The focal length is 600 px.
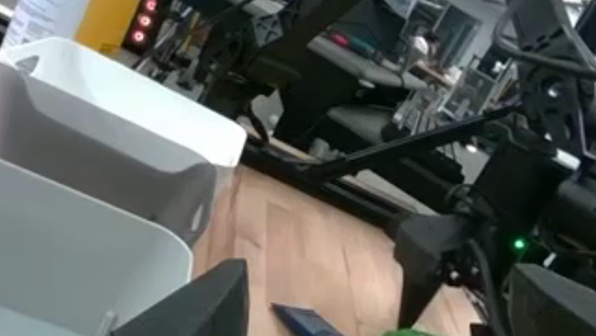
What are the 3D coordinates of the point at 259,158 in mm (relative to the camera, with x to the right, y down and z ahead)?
(-54, -13, 863)

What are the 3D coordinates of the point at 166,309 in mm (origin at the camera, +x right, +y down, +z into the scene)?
(-18, 20, 84)

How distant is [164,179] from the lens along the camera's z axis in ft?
1.710

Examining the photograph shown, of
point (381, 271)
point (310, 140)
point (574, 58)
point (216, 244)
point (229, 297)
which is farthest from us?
point (310, 140)

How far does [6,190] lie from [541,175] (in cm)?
36.1

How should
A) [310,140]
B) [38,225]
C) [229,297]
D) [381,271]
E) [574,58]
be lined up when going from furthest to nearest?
1. [310,140]
2. [381,271]
3. [574,58]
4. [38,225]
5. [229,297]

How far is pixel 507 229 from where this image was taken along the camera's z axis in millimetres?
454

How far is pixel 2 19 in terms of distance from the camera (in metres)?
0.809

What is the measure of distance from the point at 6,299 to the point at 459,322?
0.524 metres

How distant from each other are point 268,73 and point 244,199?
181 mm

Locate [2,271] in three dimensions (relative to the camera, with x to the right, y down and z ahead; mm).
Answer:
(-179, 63, 371)

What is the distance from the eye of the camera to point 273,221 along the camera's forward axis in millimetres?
718

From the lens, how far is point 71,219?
0.355 m

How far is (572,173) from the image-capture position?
17.06 inches

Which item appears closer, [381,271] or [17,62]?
[17,62]

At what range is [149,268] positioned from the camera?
14.12 inches

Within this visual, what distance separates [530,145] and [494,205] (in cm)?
5.2

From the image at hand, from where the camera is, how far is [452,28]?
14.005 ft

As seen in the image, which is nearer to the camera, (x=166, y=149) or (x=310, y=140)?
(x=166, y=149)

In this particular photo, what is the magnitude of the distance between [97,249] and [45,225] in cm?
3.3

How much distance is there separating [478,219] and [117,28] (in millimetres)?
453

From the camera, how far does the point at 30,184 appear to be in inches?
13.72

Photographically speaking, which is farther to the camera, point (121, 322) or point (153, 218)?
point (153, 218)
